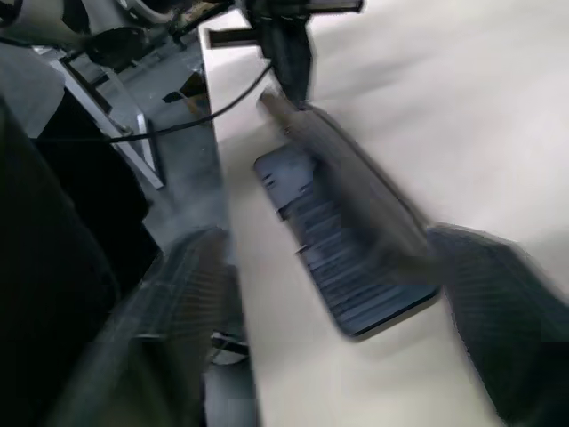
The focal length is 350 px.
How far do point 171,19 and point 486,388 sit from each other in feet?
1.23

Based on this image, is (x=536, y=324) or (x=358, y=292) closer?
(x=536, y=324)

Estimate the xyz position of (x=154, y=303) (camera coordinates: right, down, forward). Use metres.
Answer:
(-0.023, 0.016, 0.063)

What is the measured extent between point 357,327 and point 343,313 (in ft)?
0.04

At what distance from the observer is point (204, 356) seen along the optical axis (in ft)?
0.26

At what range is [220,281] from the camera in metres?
0.09

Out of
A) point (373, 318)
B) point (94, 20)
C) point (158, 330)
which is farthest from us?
point (94, 20)

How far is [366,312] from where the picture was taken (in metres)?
0.22

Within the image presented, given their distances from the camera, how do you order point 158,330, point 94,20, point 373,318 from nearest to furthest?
point 158,330 < point 373,318 < point 94,20

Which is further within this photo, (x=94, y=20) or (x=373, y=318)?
(x=94, y=20)

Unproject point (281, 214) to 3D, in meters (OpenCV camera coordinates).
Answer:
(0.001, 0.001, 0.297)

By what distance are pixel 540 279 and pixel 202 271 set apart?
68 mm

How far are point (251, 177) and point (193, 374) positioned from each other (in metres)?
0.28

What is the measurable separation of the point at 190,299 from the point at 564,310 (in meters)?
0.07

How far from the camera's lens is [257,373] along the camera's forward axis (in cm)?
22.2

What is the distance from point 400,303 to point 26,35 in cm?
35.4

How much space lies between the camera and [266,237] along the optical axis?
0.948ft

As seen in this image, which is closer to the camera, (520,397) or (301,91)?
(520,397)

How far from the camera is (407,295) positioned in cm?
21.6

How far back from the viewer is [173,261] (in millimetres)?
74

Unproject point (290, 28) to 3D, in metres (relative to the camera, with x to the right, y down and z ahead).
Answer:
(0.008, -0.141, 0.267)

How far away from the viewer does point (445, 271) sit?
0.285 feet

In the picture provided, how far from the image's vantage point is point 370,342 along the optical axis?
0.683ft
